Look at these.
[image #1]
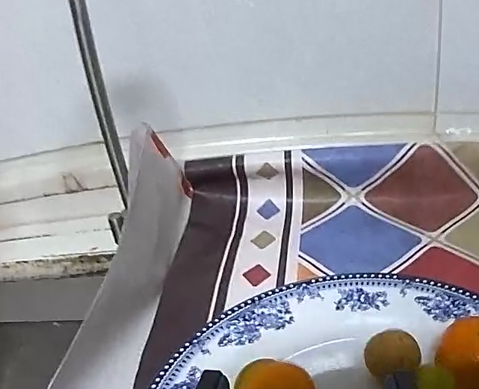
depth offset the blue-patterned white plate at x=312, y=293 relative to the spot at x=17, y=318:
-7 cm
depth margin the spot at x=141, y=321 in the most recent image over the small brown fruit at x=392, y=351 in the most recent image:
7 cm
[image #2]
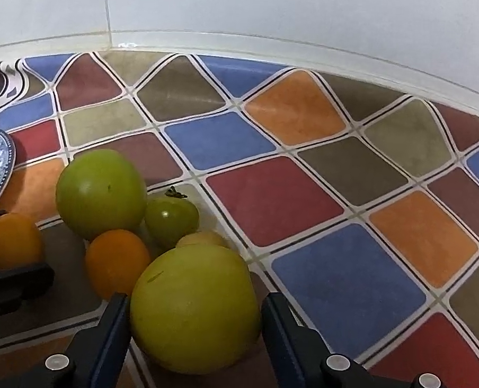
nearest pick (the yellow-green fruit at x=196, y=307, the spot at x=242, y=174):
The yellow-green fruit at x=196, y=307
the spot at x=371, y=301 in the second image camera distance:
15 cm
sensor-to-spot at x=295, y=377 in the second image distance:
8 cm
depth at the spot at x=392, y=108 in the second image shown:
26 cm
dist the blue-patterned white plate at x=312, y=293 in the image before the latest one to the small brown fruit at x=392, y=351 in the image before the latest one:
7 cm
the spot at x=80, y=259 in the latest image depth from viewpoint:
16 cm
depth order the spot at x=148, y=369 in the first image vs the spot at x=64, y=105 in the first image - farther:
The spot at x=64, y=105 in the first image
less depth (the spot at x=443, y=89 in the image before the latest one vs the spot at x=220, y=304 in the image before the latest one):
The spot at x=220, y=304 in the image before the latest one
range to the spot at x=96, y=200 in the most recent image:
14 cm
